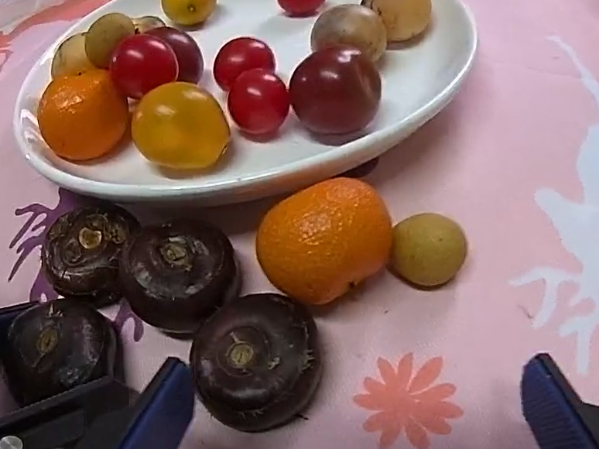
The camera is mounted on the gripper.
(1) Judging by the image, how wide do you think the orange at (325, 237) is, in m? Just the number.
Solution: 0.044
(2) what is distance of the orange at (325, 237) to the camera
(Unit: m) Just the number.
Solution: 0.142
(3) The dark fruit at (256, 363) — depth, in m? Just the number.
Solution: 0.134
